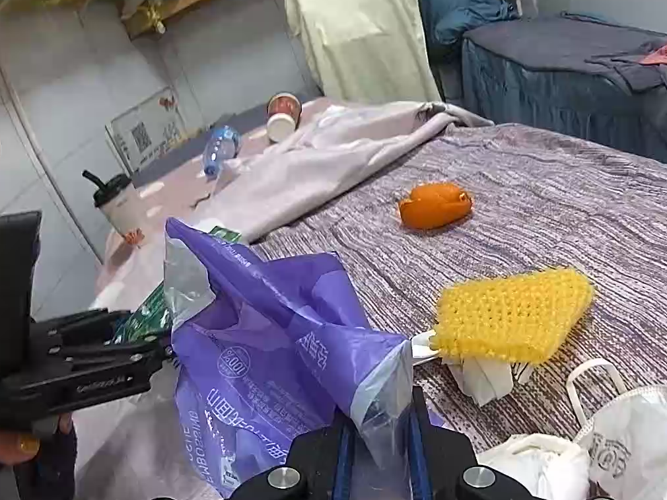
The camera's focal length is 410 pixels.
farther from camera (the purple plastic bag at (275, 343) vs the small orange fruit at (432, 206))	small orange fruit
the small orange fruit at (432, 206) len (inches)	2.7
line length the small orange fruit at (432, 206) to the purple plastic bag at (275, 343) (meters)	0.265
